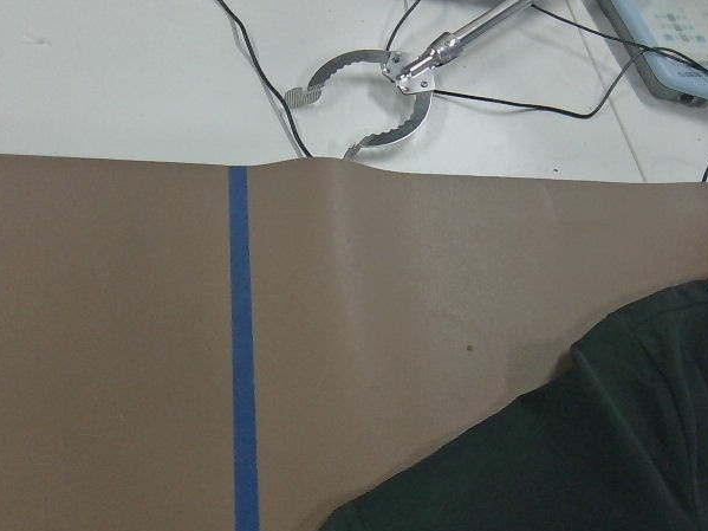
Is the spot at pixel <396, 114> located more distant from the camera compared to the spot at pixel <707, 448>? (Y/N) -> Y
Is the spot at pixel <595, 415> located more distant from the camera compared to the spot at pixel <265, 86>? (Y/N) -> N
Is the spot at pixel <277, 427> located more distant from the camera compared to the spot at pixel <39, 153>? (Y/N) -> N
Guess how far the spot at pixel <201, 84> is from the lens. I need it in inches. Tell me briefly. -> Depth: 18.7 in.
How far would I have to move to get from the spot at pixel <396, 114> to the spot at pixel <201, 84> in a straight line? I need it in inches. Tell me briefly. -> That's roughly 6.9 in.
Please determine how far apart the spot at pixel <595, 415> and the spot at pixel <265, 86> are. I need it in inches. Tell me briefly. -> The distance is about 14.7 in.
